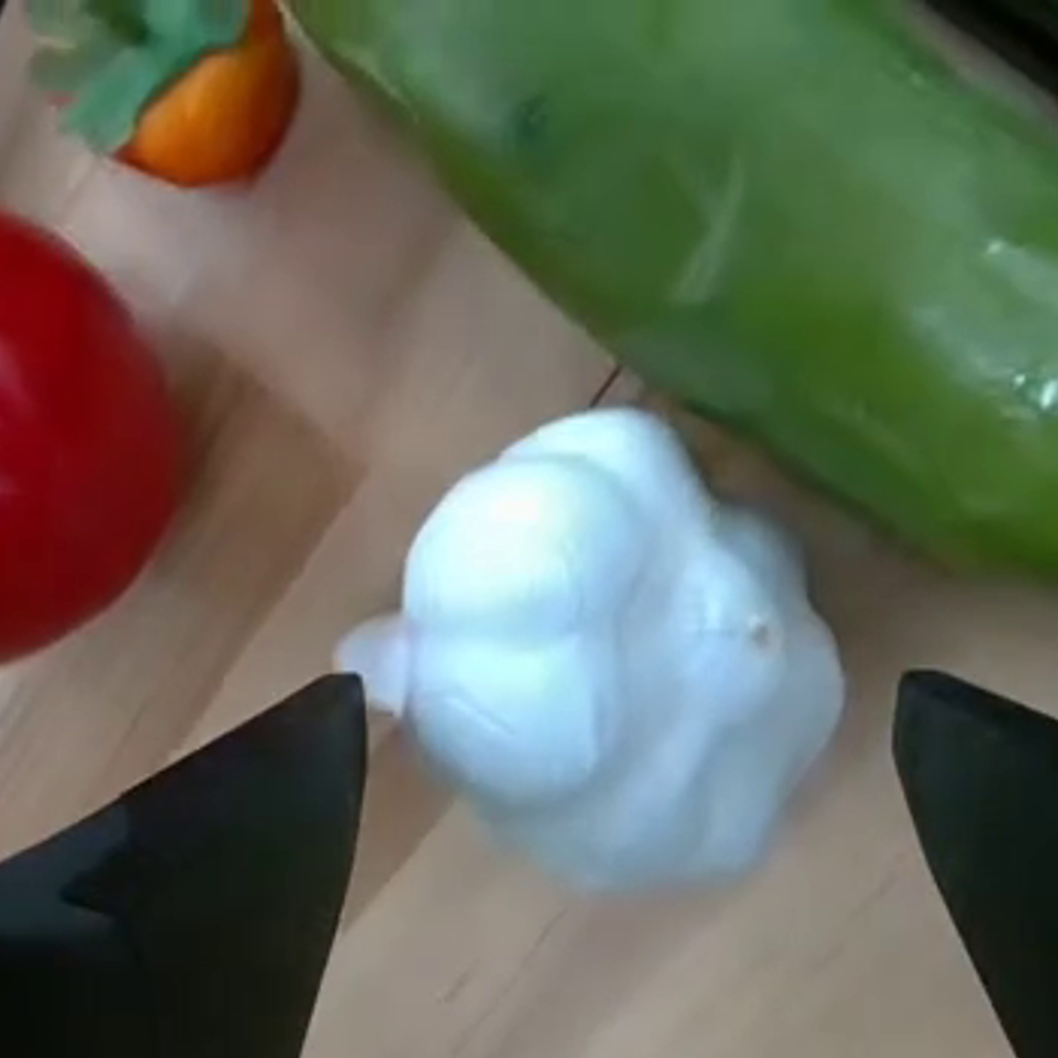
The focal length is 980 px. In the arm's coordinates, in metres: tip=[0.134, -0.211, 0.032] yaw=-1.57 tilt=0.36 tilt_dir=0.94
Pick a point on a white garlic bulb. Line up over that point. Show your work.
White garlic bulb: at (615, 657)
Spot straight below the gripper: (667, 686)
Error right in the picture: about -0.006 m
Error up in the picture: about 0.004 m
Picture right, in the arm's axes = (cos(yaw), sin(yaw)) = (cos(-1.57), sin(-1.57)) = (0.001, -1.000)
Picture up, in the arm's axes = (-sin(yaw), cos(yaw)) = (1.000, 0.001)
Move = error right * picture right + error up * picture up = -0.006 * (0.001, -1.000) + 0.004 * (1.000, 0.001) = (0.004, 0.006) m
New position = tip + move = (0.134, -0.211) + (0.004, 0.006) = (0.138, -0.205) m
Distance to move = sqrt(0.004^2 + 0.006^2) = 0.007 m
Lined up already (within 0.02 m)? 0.007 < 0.02, so yes
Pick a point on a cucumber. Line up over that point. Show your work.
Cucumber: at (902, 276)
Spot straight below the gripper: (667, 686)
Error right in the picture: about 0.025 m
Error up in the picture: about 0.048 m
Picture right, in the arm's axes = (cos(yaw), sin(yaw)) = (cos(-1.57), sin(-1.57)) = (0.001, -1.000)
Picture up, in the arm's axes = (-sin(yaw), cos(yaw)) = (1.000, 0.001)
Move = error right * picture right + error up * picture up = 0.025 * (0.001, -1.000) + 0.048 * (1.000, 0.001) = (0.048, -0.025) m
New position = tip + move = (0.134, -0.211) + (0.048, -0.025) = (0.182, -0.236) m
Distance to move = sqrt(0.048^2 + (-0.025)^2) = 0.054 m
Lined up already (within 0.02 m)? 0.054 >= 0.02, so no
